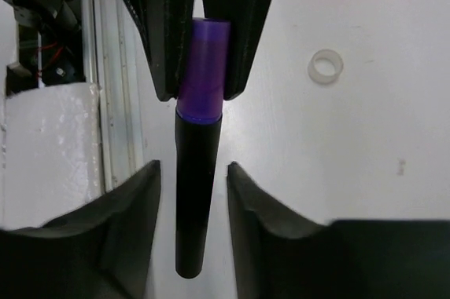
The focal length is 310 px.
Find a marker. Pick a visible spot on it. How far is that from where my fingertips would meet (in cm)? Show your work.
Where the fingertips would meet: pixel (193, 167), depth ≈ 14.9 cm
Marker: pixel (199, 111), depth ≈ 10.7 cm
Ahead = object depth - fingertip depth = 10.7 - 14.9 = -4.2 cm
Right of the fingertips ≈ 0.4 cm
Down from the fingertips ≈ -2.5 cm
Distance = √(ahead² + right² + down²) = √((-4.2)² + 0.4² + (-2.5)²) = 4.9 cm
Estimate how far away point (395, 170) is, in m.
0.460
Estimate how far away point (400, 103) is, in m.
0.484
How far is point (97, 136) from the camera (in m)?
0.481
